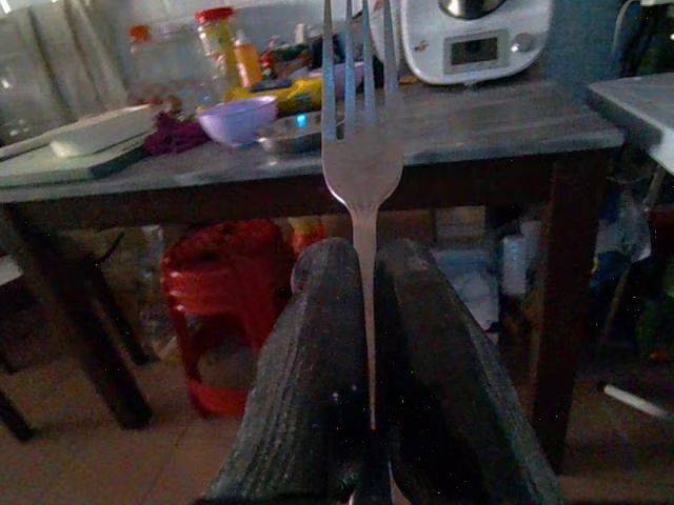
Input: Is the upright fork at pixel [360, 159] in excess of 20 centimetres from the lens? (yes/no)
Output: no
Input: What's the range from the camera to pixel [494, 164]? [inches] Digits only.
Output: 21.0
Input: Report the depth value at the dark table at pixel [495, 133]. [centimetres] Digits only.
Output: 55.1
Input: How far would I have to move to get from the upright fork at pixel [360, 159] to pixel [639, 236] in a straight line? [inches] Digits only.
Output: 35.8
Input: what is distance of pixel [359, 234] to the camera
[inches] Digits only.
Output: 4.2
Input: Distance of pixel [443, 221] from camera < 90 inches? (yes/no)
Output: yes
